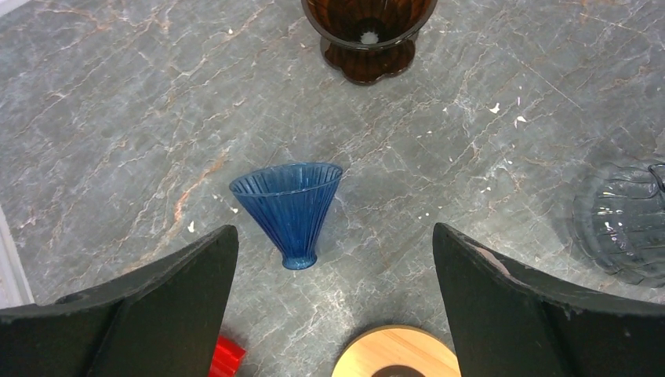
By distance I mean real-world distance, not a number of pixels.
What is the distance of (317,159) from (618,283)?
11.39 inches

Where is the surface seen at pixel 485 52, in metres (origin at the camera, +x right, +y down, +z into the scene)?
(0.141, -0.132, 0.324)

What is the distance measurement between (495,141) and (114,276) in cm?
39.5

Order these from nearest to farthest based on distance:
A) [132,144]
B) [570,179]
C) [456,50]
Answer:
[570,179], [456,50], [132,144]

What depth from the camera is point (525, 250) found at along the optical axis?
30.2cm

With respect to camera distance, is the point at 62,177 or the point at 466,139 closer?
the point at 466,139

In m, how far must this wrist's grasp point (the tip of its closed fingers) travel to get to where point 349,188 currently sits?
0.18

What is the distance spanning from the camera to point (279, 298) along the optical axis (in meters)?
0.32

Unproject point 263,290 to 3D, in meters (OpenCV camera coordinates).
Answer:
(-0.070, 0.096, 0.323)

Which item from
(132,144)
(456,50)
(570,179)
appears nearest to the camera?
(570,179)

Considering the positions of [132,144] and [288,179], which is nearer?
[288,179]

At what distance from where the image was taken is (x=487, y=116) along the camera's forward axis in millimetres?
317

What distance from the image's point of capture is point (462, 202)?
312 millimetres

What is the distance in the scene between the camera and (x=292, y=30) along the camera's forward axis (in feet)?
1.13

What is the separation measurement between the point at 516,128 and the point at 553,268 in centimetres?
13.0

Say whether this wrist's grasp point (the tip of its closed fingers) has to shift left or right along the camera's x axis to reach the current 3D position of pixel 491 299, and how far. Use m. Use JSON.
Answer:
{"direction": "right", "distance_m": 0.044}

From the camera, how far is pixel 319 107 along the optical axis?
335mm

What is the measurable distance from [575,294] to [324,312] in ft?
0.87

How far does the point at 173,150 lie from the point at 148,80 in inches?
3.25

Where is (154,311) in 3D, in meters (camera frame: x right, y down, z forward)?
(-0.044, 0.029, 0.081)

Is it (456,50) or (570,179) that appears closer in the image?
(570,179)

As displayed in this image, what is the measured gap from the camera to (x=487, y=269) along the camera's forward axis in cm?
9.4

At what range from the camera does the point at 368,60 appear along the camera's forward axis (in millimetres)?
318

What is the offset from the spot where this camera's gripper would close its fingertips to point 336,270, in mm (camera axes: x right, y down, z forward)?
(0, 57, 168)

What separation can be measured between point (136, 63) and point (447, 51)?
324 mm

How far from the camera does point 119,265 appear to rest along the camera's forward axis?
0.34 metres

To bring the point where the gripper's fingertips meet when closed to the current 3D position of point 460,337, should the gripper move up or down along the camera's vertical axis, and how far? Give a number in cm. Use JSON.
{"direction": "down", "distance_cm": 3.2}
